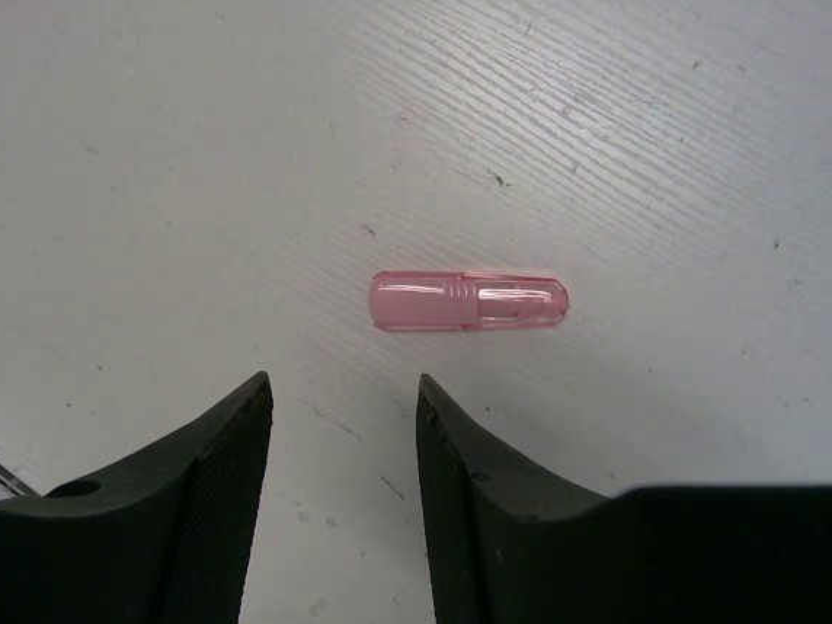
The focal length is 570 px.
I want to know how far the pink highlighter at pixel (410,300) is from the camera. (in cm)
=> About 25.4 centimetres from the camera.
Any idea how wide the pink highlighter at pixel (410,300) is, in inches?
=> Somewhere near 1.0 inches.
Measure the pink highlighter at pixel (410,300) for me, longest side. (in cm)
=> 8.6 centimetres.
